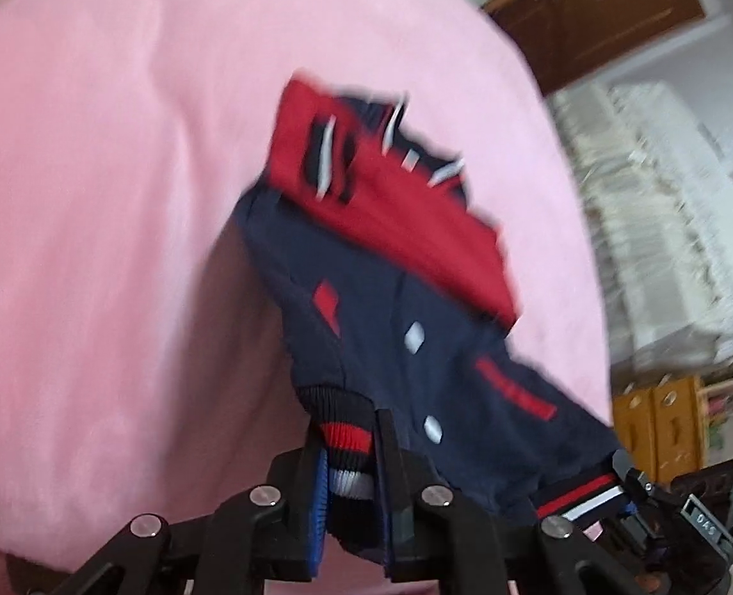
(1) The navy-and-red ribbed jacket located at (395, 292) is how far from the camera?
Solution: Around 33.2 centimeters
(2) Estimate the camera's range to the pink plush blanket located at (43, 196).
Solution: Around 16.8 centimeters
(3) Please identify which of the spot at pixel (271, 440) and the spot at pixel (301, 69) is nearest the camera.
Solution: The spot at pixel (271, 440)
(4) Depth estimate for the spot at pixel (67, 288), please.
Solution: Around 16.8 centimeters
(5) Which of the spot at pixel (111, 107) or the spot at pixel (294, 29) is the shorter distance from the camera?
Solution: The spot at pixel (111, 107)
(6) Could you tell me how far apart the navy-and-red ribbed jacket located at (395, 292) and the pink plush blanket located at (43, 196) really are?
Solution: Around 27.5 centimeters
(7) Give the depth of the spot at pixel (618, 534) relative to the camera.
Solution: Around 23.7 centimeters
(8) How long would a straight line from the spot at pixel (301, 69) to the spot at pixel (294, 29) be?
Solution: Around 8.0 centimeters
